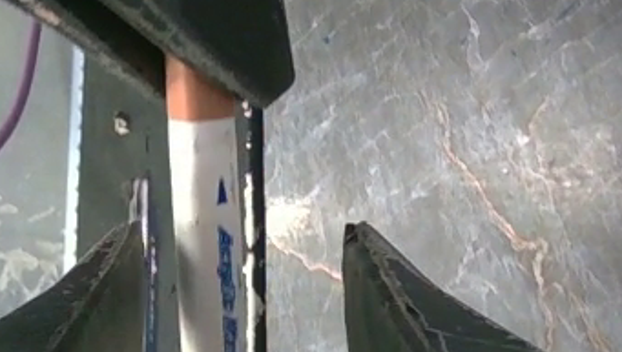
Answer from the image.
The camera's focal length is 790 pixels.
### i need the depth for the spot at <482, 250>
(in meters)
About 0.258 meters from the camera.

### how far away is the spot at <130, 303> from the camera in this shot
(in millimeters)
119 millimeters or so.

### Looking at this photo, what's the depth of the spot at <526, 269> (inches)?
It's about 9.8 inches away.

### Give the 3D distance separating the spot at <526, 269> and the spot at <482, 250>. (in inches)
About 0.6 inches, straight-line.

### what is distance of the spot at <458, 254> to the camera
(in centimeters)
I'd estimate 26.3 centimeters.

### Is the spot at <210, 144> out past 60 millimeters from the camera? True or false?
true

